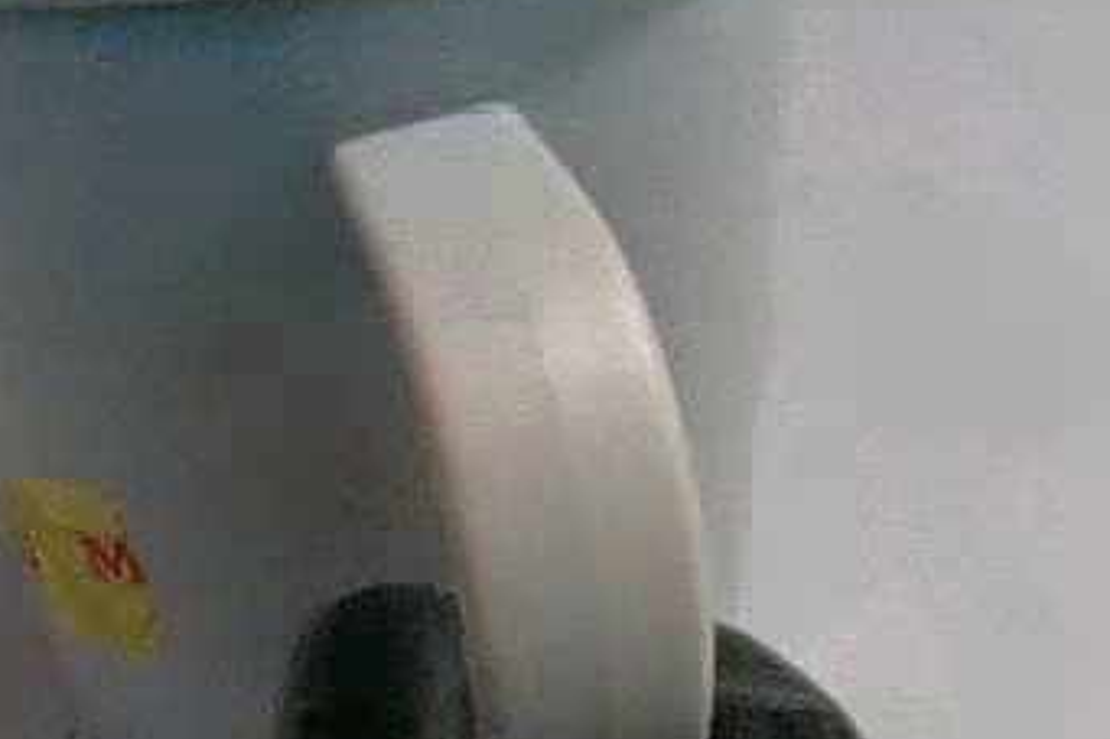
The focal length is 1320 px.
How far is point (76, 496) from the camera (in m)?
0.115
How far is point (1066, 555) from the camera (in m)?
0.152
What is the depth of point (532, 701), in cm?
6.9
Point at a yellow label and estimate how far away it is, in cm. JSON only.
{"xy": [73, 535], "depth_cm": 11.9}
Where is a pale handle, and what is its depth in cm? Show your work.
Location: (515, 304)
Edge pixels: (450, 517), (690, 474)
Size in pixels = √((690 − 450)² + (517 − 474)²) = 244 px
Real size ≈ 1.2 cm
Distance = focal length × real size / size in pixels = 1320 × 1.2 / 244 = 6.5 cm
